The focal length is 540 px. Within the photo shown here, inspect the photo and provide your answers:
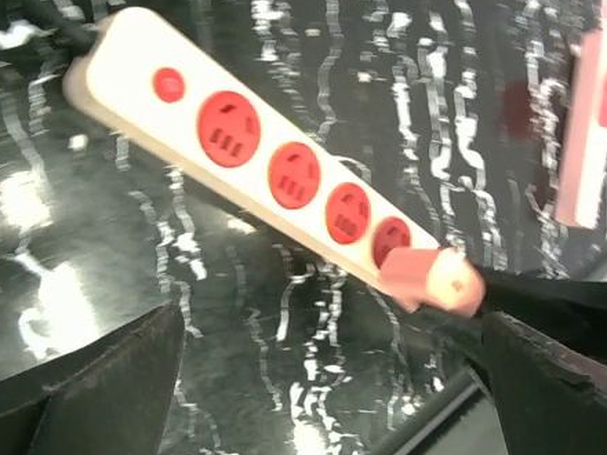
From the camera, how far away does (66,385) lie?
0.290 feet

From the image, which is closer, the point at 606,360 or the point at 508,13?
the point at 606,360

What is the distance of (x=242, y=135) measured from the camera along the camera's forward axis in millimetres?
269

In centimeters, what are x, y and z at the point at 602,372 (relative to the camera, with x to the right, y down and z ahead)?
(5.5, 2.7, 9.4)

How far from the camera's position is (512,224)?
0.49 meters

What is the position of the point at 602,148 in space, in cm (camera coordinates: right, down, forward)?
(30.7, -8.2, 53.5)

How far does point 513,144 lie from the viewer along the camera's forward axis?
48.2 centimetres

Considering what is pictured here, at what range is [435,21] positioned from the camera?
1.316ft

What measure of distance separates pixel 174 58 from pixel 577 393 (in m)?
0.21

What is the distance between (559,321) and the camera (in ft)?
0.90

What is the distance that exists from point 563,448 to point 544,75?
0.49 m

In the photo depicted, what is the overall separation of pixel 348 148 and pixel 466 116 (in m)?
0.14

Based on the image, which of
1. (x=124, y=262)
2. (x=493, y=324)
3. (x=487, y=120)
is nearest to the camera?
(x=493, y=324)

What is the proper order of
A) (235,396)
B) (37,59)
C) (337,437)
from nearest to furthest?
1. (37,59)
2. (235,396)
3. (337,437)

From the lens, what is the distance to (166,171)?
27.7 centimetres

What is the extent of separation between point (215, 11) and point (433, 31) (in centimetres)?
18.4

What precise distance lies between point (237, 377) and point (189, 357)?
0.115 ft

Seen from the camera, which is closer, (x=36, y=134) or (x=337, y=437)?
(x=36, y=134)

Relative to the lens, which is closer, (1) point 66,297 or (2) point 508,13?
(1) point 66,297

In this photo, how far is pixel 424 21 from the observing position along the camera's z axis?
39.3 cm

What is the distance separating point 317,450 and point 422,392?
0.364ft

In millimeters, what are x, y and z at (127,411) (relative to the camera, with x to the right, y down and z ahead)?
(-36, 37, 109)

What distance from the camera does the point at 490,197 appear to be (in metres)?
0.47
